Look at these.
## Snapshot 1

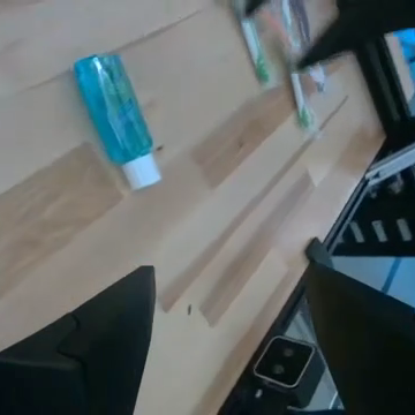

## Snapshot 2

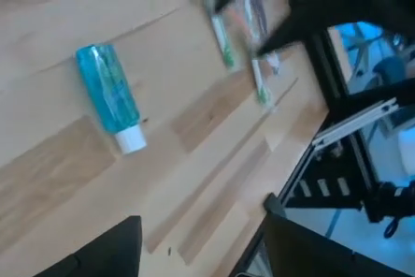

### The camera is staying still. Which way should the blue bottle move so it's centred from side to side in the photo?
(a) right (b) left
a

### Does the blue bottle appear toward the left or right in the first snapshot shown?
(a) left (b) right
a

